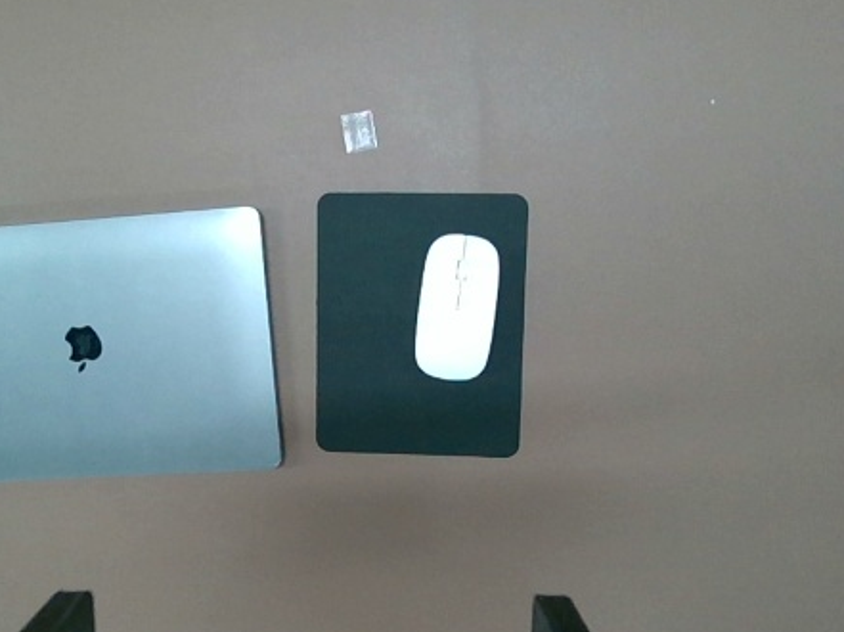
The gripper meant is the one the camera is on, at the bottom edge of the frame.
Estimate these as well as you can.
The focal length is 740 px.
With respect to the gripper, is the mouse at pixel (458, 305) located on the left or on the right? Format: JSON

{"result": "right"}

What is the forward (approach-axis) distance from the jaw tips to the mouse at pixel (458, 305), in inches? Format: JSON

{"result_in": 16.8}

